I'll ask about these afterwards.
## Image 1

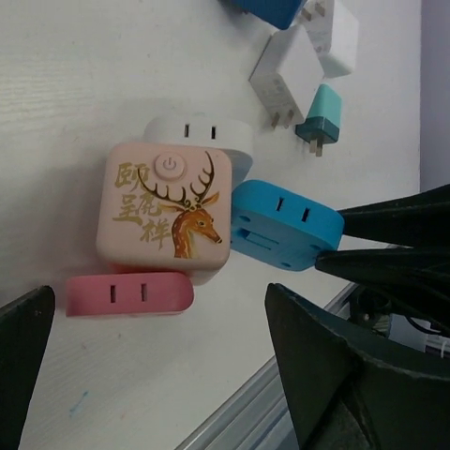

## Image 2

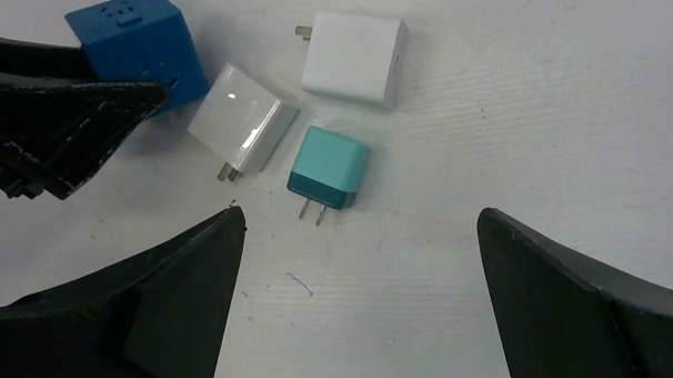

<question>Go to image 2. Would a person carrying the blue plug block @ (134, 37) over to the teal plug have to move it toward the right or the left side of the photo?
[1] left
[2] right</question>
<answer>[2] right</answer>
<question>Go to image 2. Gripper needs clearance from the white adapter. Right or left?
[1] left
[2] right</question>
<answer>[2] right</answer>
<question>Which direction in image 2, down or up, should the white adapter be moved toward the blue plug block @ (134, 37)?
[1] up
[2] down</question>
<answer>[1] up</answer>
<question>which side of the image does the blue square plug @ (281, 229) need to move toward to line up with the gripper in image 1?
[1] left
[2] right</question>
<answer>[1] left</answer>
